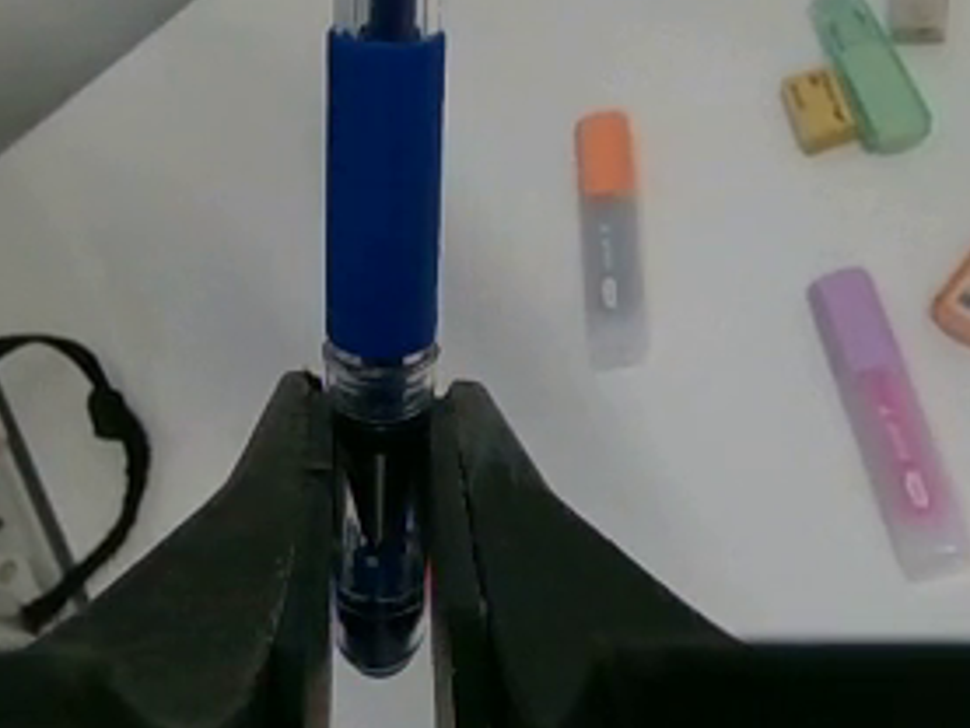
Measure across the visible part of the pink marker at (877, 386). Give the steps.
True size ≈ 11.7 cm
Opposite edges: (838, 271), (943, 575)
Size in the image = √((943 − 838)² + (575 − 271)²) = 322 px
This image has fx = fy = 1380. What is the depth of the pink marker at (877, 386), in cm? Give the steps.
Distance from the camera = focal length × true size / size in the image = 1380 × 11.7 / 322 = 50.1 cm
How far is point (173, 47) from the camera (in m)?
0.75
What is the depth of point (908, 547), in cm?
46.2
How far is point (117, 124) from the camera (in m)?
0.74
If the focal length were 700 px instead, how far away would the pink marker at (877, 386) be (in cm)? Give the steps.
Distance from the camera = focal length × true size / size in the image = 700 × 11.7 / 322 = 25.4 cm
